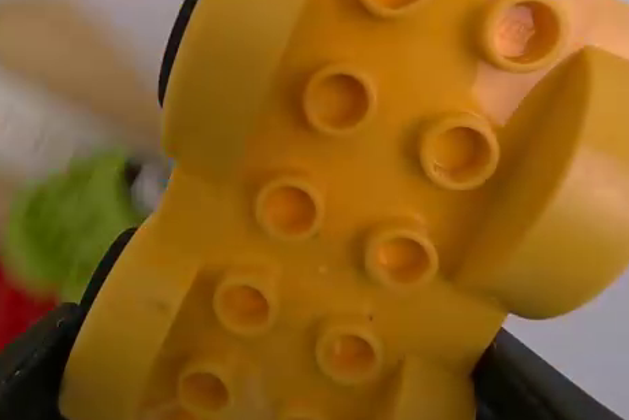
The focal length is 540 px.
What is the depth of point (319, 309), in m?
0.074
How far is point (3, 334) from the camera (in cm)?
20.8
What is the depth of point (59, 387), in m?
0.081
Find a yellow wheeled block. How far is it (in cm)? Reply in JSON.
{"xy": [423, 129], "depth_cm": 6.7}
